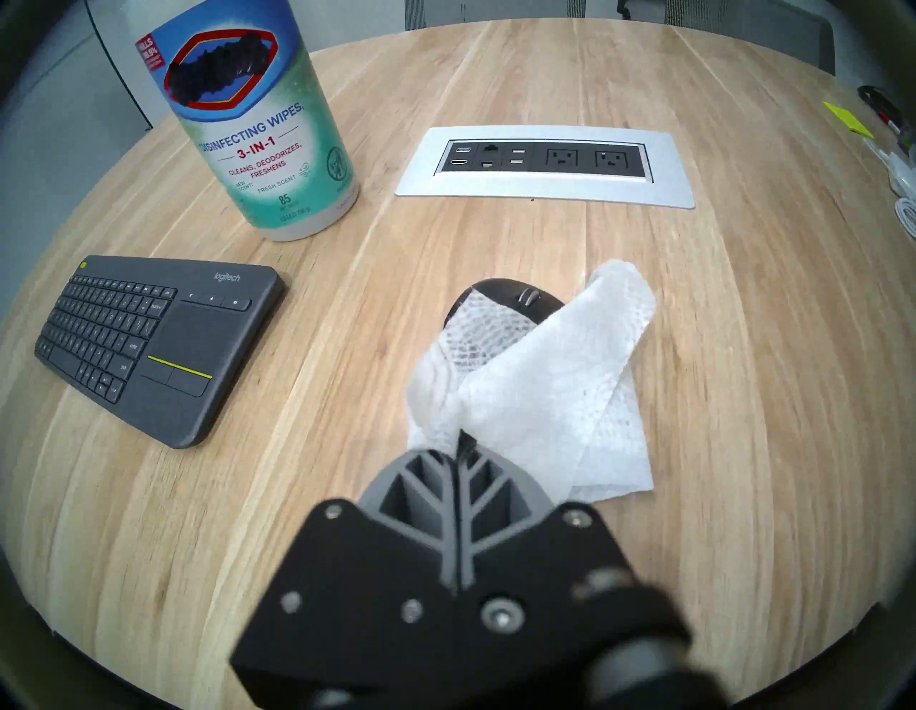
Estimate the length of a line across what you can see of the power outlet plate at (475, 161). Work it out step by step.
True size ≈ 24.7 cm
Edges: (413, 157), (683, 169)
Apparent size = √((683 − 413)² + (169 − 157)²) = 270 px
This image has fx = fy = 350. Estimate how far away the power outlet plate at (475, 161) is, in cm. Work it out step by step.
Distance = focal length × true size / apparent size = 350 × 24.7 / 270 = 32.0 cm
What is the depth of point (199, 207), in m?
0.360
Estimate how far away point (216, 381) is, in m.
0.207
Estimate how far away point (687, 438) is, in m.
0.163
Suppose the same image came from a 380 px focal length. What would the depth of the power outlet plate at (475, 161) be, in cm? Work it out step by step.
Distance = focal length × true size / apparent size = 380 × 24.7 / 270 = 34.8 cm
